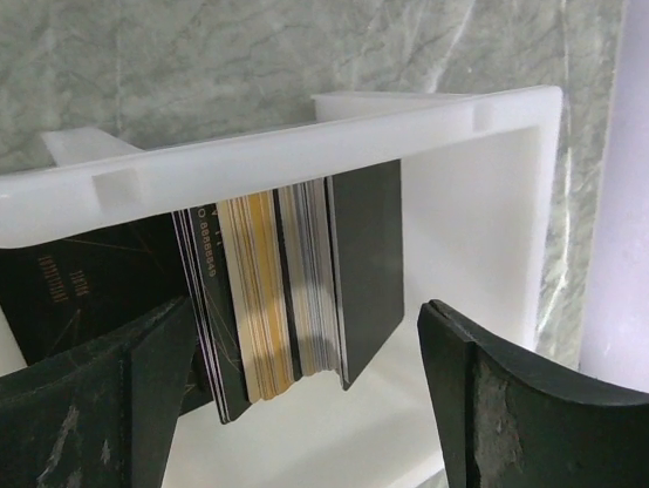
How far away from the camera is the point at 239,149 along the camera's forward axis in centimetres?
8.7

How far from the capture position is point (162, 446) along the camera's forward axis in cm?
11.8

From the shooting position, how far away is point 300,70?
0.566ft

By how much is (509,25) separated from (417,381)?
0.574 ft

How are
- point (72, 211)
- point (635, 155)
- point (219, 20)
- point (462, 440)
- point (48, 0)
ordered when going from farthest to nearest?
1. point (635, 155)
2. point (219, 20)
3. point (48, 0)
4. point (462, 440)
5. point (72, 211)

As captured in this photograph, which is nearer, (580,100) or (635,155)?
(580,100)

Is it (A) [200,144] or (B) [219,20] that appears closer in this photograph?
(A) [200,144]

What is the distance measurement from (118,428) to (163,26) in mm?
117

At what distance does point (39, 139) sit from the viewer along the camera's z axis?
134 millimetres

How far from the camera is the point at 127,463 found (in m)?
0.096

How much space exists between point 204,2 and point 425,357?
0.133m

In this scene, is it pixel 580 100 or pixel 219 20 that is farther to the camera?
pixel 580 100

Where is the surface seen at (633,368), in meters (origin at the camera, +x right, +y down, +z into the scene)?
(0.271, 0.109, 0.397)

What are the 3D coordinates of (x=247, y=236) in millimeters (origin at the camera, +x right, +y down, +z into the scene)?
(-22, -2, 135)

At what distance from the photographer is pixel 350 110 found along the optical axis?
0.163 m

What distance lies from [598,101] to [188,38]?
0.254 meters

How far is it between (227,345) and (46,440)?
74 mm

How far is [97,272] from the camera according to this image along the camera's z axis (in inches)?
5.42

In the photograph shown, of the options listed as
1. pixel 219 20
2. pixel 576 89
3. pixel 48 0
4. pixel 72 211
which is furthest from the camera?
pixel 576 89

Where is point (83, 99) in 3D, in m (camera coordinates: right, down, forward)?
(-0.072, -0.043, 0.138)

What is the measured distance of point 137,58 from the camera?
142mm

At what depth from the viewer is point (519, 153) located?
0.140 meters

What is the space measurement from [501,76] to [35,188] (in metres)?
0.222
